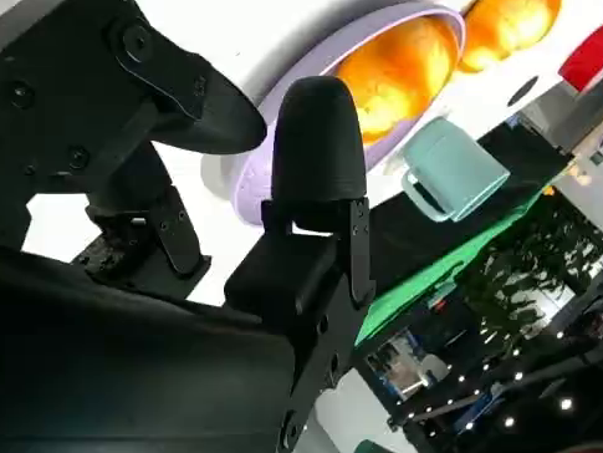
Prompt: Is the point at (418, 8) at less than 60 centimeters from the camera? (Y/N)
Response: Y

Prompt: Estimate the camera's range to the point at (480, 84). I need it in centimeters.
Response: Around 52.7 centimeters.

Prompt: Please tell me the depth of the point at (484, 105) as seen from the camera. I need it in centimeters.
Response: Its depth is about 60.6 centimeters.

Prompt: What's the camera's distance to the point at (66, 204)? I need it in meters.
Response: 0.239 meters or so.

